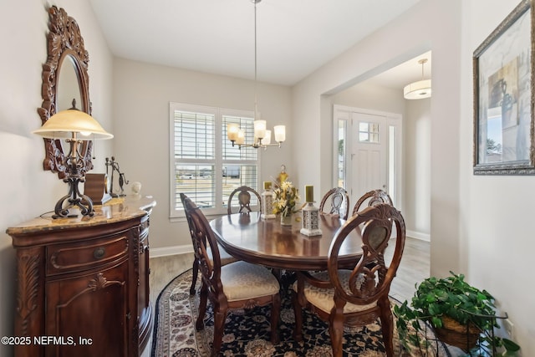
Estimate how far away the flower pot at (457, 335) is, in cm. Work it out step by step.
Opposite edges: (434, 328), (476, 344)
Actual size ~ 25.6 cm
Apparent size = sqrt((476 - 434)**2 + (344 - 328)**2) = 45 px
Focal length ~ 240 px
Distance = focal length * actual size / apparent size = 240 * 25.6 / 45 = 136.5 cm
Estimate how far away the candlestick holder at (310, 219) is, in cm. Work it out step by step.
Opposite edges: (308, 202), (311, 236)
Actual size ~ 27.2 cm
Apparent size = sqrt((311 - 308)**2 + (236 - 202)**2) = 34 px
Distance = focal length * actual size / apparent size = 240 * 27.2 / 34 = 192.0 cm
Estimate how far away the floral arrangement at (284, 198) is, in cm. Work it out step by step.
Opposite edges: (286, 180), (286, 216)
Actual size ~ 32.9 cm
Apparent size = 216 - 180 = 36 px
Distance = focal length * actual size / apparent size = 240 * 32.9 / 36 = 219.3 cm
